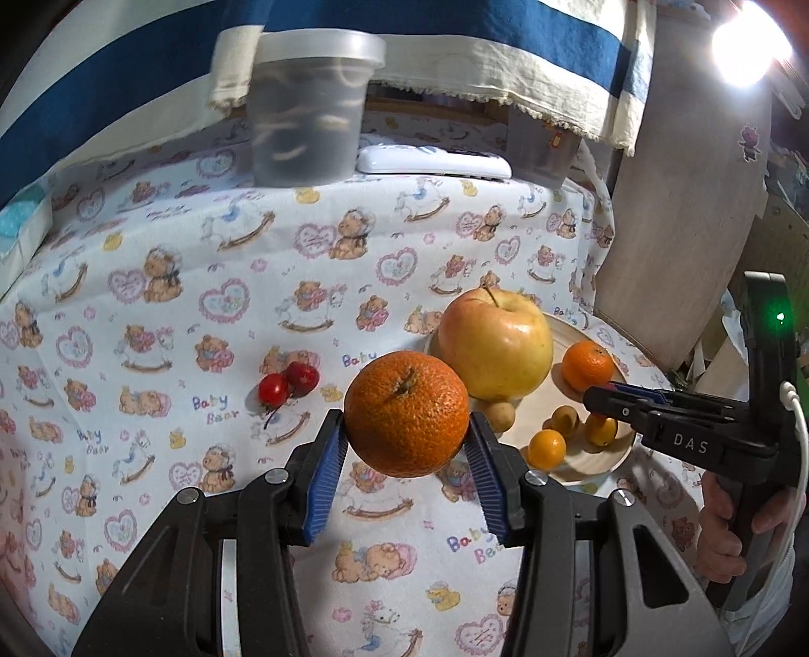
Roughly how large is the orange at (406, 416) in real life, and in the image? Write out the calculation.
Real span ≈ 4.7 cm
Opposite edges: (406, 350), (406, 477)
Apparent span = 477 − 350 = 127 px
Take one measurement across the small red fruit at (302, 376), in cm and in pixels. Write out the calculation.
Real span ≈ 2.6 cm
Opposite edges: (297, 361), (308, 394)
Apparent span = √((308 − 297)² + (394 − 361)²) = 35 px
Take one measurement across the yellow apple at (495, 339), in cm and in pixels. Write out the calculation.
Real span ≈ 8.6 cm
Opposite edges: (460, 295), (534, 389)
Apparent span = √((534 − 460)² + (389 − 295)²) = 120 px
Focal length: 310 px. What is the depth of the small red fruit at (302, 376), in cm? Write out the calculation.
Distance from the camera = focal length × real span ÷ apparent span = 310 × 2.6 ÷ 35 = 23.0 cm
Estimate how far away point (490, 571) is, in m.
0.140
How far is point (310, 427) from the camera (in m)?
0.211
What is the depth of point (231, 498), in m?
0.068
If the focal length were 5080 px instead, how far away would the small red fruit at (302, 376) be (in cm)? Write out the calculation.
Distance from the camera = focal length × real span ÷ apparent span = 5080 × 2.6 ÷ 35 = 377.4 cm
